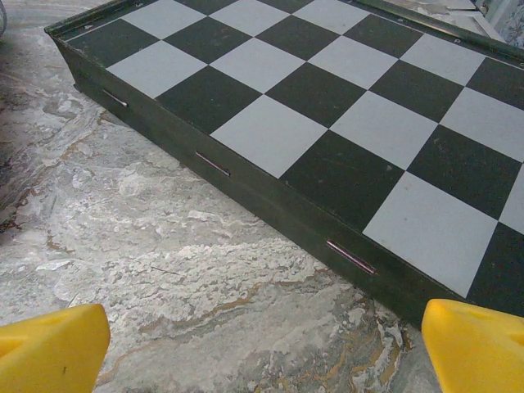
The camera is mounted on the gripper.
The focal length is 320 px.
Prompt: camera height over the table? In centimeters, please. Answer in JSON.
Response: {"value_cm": 14.6}

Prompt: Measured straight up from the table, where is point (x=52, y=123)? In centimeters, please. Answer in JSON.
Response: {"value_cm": 0.0}

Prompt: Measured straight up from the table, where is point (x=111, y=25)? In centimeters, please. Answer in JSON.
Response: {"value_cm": 4.1}

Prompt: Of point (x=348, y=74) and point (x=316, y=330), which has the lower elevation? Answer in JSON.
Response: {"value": "point (x=316, y=330)"}

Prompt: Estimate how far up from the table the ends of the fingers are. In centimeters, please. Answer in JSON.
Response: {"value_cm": 4.9}

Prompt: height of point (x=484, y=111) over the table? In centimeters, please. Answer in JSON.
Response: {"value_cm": 4.1}

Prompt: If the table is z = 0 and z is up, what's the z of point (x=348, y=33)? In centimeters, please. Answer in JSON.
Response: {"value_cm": 4.1}

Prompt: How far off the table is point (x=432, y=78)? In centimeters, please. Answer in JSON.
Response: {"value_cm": 4.1}

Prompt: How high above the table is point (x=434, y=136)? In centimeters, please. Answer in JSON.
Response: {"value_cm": 4.1}

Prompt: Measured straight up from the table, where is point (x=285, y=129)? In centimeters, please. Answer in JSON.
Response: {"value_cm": 4.1}

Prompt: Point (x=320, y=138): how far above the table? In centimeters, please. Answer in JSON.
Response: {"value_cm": 4.1}

